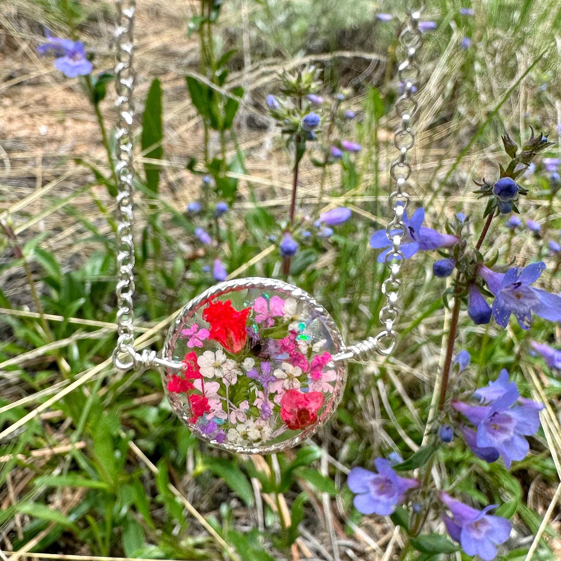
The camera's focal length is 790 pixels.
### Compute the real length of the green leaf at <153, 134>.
Approximately 34mm.

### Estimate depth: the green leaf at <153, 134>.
Roughly 238mm from the viewpoint.

